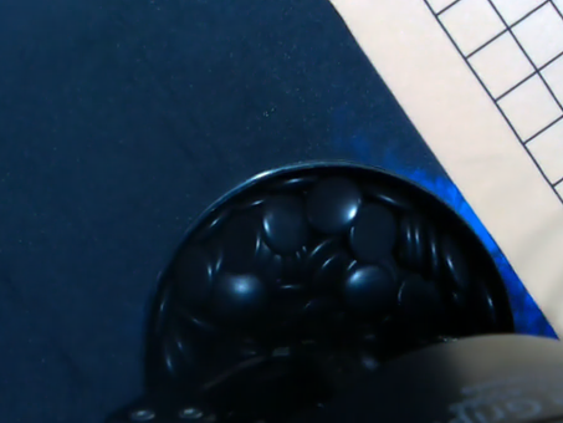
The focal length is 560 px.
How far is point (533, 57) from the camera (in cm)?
24.8
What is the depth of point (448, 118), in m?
0.247
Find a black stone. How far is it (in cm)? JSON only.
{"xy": [334, 194], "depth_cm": 20.0}
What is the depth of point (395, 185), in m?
0.199
